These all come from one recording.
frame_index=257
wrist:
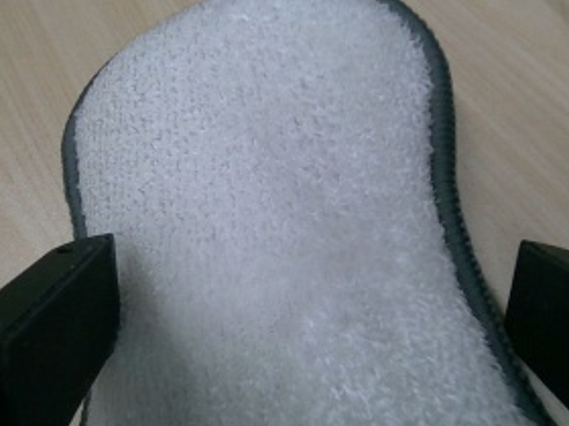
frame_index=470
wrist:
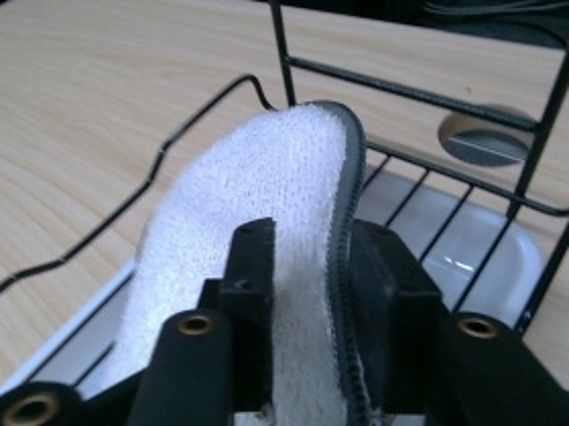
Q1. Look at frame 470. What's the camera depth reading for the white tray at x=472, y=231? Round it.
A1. 7 in.

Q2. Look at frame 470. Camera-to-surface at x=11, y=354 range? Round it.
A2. 8 in.

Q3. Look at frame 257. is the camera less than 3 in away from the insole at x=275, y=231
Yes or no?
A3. No.

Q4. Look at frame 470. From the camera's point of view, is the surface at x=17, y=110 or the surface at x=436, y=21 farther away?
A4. The surface at x=436, y=21.

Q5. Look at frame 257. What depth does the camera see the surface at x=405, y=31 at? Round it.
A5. 4 in.

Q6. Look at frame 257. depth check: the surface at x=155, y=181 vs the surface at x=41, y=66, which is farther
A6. The surface at x=41, y=66.

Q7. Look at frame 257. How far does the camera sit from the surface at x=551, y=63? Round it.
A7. 5 in.

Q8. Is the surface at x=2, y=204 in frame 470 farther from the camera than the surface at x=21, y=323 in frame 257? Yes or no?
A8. Yes.

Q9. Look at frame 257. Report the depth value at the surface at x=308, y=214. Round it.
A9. 4 in.

